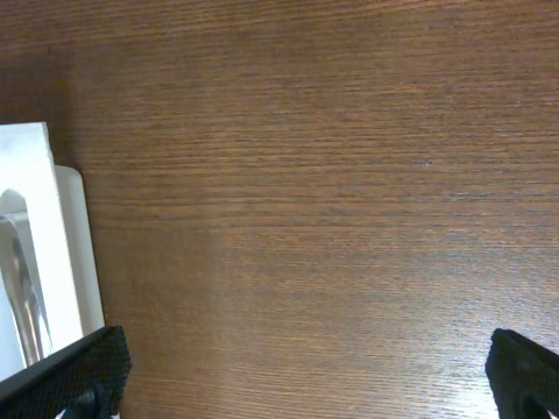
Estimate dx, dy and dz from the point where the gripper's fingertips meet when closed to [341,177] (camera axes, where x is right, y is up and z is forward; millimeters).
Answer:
(26, 51, 99)

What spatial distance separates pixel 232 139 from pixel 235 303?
94 millimetres

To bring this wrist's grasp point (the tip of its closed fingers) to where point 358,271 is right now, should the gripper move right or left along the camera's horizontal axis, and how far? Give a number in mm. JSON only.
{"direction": "right", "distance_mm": 36}

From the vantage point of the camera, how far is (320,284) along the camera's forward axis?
207 millimetres

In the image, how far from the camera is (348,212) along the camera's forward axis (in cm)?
19.6

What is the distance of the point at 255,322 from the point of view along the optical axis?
221 mm

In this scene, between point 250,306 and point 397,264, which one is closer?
point 397,264

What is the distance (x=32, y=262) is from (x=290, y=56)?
0.19m

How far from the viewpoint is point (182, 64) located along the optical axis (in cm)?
20.3

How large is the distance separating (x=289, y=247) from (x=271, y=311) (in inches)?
1.57

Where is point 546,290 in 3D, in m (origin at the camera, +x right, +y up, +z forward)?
(0.133, -0.040, 0.179)

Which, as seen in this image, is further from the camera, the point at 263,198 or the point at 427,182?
the point at 263,198

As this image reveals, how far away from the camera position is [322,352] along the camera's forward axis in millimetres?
214

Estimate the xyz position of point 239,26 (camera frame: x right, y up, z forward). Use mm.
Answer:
(-20, 93, 192)

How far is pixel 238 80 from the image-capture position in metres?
0.20

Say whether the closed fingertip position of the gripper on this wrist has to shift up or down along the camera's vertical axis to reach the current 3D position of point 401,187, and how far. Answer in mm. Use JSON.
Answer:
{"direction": "up", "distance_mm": 45}

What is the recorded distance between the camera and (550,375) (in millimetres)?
68

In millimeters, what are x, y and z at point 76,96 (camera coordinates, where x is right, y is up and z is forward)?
(-115, 65, 222)

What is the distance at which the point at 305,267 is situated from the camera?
0.679 ft

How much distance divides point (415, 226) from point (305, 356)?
0.10 m

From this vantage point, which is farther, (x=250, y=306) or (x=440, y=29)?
(x=250, y=306)

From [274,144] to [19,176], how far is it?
0.12 metres

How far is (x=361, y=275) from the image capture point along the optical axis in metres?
0.20

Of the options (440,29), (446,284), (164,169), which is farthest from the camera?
(164,169)

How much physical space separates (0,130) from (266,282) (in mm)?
146

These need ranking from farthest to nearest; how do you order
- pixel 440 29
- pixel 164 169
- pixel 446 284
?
pixel 164 169 > pixel 446 284 > pixel 440 29

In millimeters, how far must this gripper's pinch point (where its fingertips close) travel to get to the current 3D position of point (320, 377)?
139
